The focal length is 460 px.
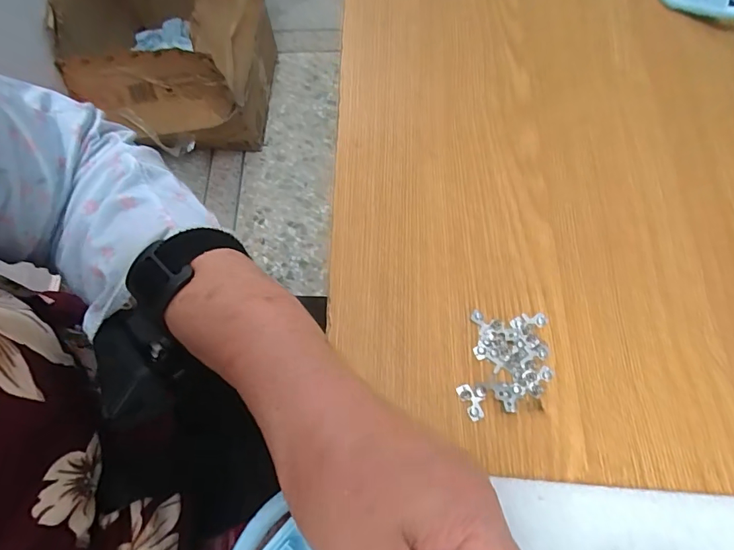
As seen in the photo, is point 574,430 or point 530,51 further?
point 530,51

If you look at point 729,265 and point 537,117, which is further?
point 537,117

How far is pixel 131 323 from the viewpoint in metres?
0.26

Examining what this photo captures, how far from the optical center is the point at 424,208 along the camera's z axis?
326mm

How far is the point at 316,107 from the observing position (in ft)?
4.68

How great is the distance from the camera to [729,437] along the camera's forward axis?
0.880 feet

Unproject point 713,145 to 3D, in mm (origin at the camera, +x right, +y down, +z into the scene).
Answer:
(262, -98, 349)

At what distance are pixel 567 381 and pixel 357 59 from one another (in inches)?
11.61

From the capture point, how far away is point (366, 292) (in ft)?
0.99

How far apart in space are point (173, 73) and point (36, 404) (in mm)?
1048

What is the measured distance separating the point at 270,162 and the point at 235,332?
119.8 cm

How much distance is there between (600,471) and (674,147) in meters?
0.24

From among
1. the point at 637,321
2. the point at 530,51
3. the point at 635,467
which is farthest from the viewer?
the point at 530,51

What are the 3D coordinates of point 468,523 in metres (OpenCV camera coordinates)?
(0.037, 0.091, 0.169)

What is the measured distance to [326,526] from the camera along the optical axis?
162 millimetres

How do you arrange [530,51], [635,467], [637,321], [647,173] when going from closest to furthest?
[635,467] → [637,321] → [647,173] → [530,51]

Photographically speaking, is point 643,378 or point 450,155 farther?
point 450,155

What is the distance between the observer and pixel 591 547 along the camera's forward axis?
0.782 feet

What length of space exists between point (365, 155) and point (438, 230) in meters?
0.08

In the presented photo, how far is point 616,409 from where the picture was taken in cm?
27.5

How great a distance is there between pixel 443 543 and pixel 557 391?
0.14 meters

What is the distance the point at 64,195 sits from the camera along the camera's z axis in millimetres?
271

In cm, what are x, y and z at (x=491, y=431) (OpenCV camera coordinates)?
(7.3, 9.1, 27.0)
